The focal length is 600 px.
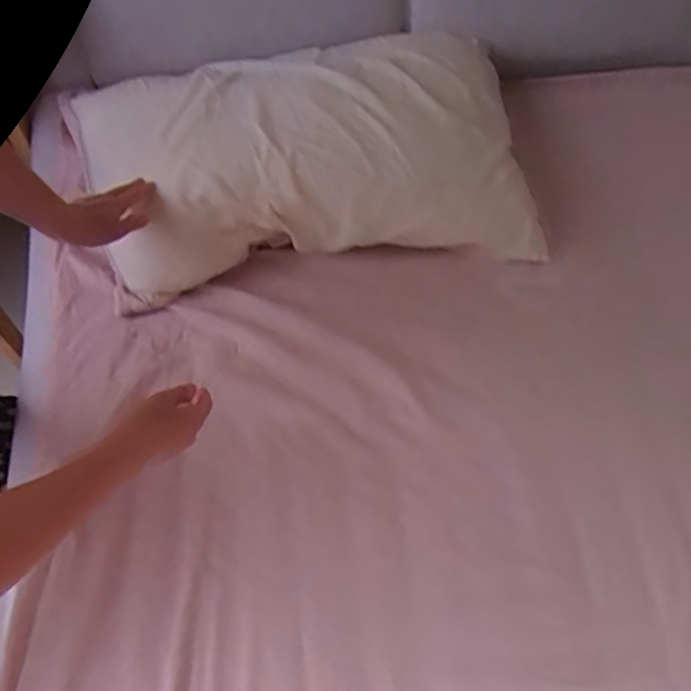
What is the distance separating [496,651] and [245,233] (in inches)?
23.48

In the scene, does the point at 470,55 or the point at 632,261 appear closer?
the point at 470,55

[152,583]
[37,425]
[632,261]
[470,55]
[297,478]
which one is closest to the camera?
[152,583]

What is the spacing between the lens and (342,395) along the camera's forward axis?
79.8 centimetres

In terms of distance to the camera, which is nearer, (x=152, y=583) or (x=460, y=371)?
(x=152, y=583)

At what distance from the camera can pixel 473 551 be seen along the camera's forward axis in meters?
0.701

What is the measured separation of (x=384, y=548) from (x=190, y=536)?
0.231m

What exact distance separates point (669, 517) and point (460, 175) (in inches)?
19.73

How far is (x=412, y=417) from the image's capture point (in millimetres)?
791

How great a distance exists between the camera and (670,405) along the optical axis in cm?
83.4

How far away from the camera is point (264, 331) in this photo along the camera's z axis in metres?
0.841

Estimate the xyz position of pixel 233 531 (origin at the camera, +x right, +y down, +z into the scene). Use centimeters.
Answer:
(-13.5, 22.4, 72.6)

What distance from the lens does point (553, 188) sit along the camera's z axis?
124.0cm

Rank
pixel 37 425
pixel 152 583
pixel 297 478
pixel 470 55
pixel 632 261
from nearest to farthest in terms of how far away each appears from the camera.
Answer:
pixel 152 583 < pixel 297 478 < pixel 37 425 < pixel 470 55 < pixel 632 261

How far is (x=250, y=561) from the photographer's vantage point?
0.708 m

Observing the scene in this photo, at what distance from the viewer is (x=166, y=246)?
2.656ft

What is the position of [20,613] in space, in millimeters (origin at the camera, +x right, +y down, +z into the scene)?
(-376, 310, 697)

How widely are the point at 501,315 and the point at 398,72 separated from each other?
1.253 ft

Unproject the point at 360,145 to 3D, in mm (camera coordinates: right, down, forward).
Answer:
(20, -264, 794)

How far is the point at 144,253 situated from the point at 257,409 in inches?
10.37

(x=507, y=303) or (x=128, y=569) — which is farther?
(x=507, y=303)

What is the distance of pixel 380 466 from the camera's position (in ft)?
2.478

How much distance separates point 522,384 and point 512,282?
0.534 ft
